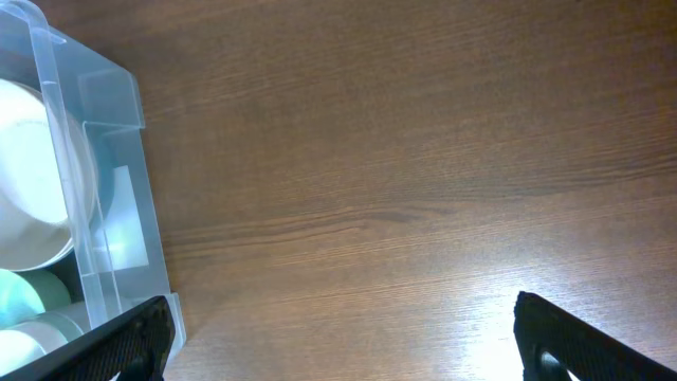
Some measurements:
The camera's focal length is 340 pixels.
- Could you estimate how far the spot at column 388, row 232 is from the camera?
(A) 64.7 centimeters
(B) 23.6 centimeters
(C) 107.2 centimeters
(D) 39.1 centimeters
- (D) 39.1 centimeters
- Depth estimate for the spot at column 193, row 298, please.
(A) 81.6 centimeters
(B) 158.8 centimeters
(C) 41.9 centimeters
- (C) 41.9 centimeters
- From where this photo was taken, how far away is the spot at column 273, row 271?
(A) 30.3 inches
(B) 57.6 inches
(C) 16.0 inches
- (C) 16.0 inches
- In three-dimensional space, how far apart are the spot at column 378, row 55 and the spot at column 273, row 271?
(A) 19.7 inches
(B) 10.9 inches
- (B) 10.9 inches
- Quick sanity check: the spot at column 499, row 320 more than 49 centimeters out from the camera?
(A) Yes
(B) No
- (B) No
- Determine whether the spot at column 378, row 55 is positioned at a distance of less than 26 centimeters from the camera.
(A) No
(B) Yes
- (A) No
